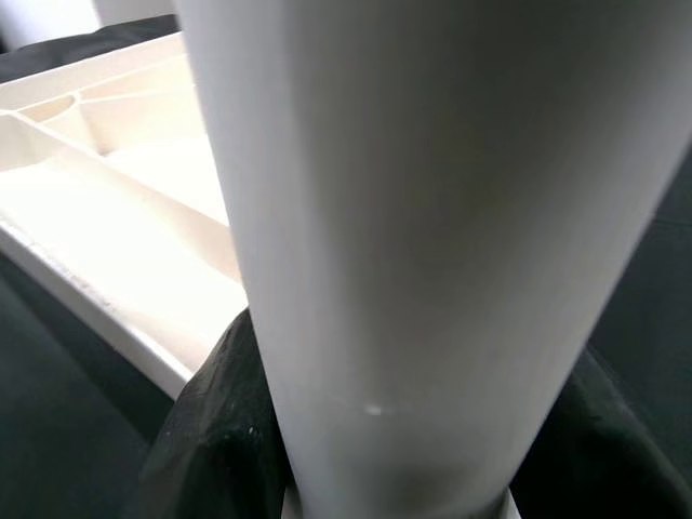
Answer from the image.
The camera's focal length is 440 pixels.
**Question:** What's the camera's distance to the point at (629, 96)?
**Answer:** Estimated at 41 mm.

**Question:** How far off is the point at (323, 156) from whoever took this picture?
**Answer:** Maybe 46 mm.

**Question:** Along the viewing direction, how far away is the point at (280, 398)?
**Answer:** Roughly 60 mm.

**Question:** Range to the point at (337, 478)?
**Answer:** The point at (337, 478) sits about 59 mm away.

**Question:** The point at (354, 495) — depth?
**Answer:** I'd estimate 59 mm.

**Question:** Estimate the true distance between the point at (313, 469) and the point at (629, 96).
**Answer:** About 59 mm.

